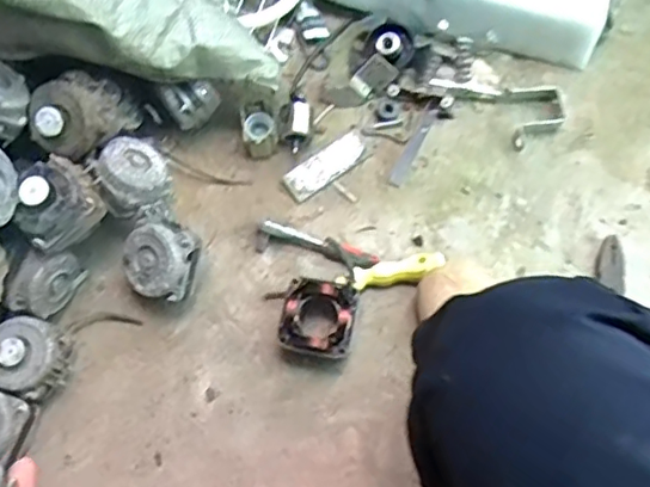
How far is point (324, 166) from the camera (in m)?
0.827
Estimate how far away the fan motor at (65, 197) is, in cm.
70.7
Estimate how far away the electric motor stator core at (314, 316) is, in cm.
75.6
